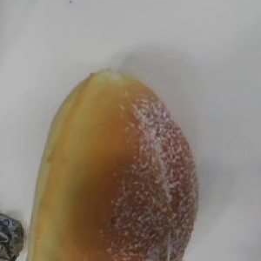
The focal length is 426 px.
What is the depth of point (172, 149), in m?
0.15
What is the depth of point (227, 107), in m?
0.17
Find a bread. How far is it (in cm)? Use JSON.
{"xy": [113, 201], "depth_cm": 14.0}
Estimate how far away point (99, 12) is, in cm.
17.5
